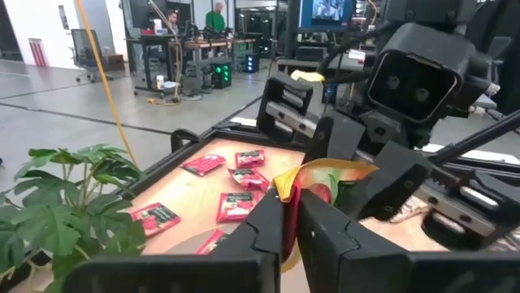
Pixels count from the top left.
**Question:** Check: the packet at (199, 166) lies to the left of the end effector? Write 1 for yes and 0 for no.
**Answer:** 1

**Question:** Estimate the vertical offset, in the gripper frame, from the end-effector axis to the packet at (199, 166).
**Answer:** It's 156 mm down.

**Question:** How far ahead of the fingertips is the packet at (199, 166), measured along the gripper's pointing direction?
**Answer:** Something like 385 mm.

